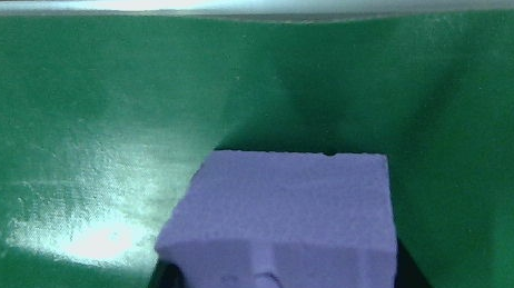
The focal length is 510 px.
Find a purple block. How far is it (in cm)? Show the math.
Pixel: (289, 236)
Endpoints: (156, 248), (397, 248)
Size in pixels = 397 - 156 = 241 px
Physical size: about 6.2 cm
Distance = focal length * physical size / size in pixels = 510 * 6.2 / 241 = 13.1 cm
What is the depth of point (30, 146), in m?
0.195
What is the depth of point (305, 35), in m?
0.166
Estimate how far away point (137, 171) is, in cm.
18.8
